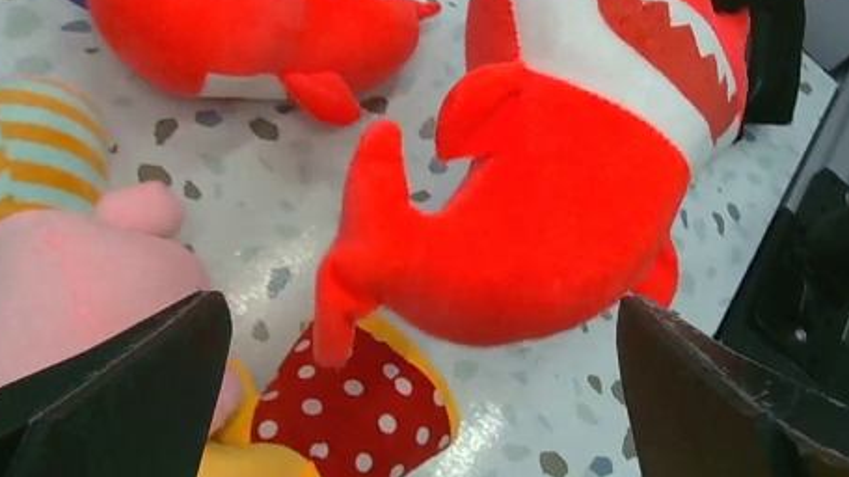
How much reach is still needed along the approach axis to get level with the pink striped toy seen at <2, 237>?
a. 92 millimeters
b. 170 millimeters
a.
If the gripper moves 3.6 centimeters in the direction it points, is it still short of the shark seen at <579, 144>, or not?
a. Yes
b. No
a.
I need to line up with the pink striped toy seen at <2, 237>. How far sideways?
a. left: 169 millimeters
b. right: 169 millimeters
a.
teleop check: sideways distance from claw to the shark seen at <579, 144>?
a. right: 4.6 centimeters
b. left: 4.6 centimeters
a.
